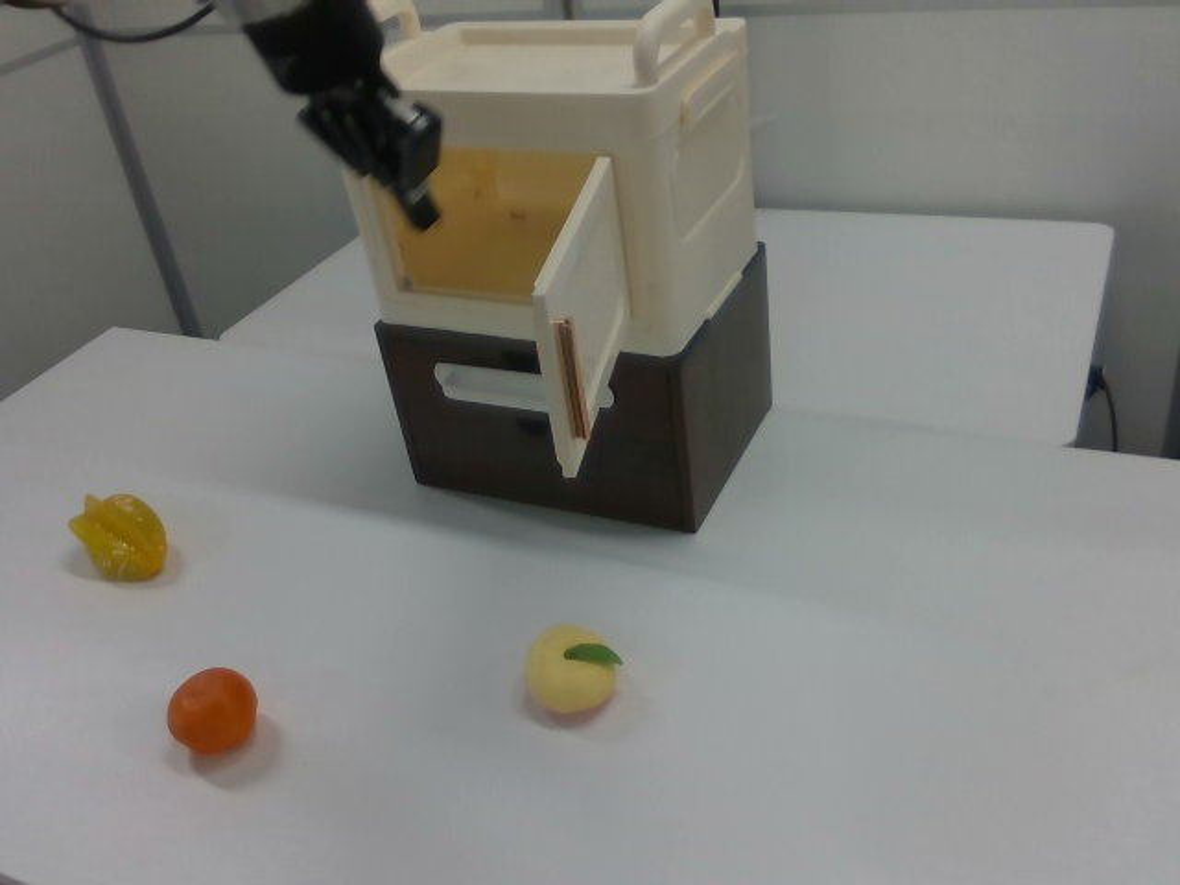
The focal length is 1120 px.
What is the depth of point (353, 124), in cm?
70.4
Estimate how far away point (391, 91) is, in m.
0.694
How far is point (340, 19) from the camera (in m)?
0.655
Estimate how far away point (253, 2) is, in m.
0.628
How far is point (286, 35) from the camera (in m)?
0.649
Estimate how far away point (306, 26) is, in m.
0.647
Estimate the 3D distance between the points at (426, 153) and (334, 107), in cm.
6.8
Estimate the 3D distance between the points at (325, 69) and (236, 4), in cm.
5.9
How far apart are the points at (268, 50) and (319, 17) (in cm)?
4.0
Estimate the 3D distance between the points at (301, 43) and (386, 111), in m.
0.064
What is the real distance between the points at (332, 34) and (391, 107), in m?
0.056
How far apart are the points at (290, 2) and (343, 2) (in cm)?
3.6
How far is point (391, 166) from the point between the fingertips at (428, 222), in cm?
6.2
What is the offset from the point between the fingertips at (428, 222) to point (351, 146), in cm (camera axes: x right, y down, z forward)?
-4.3, -3.9, -5.5
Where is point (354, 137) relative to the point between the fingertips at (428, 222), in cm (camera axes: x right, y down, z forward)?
-4.1, -4.5, -5.5
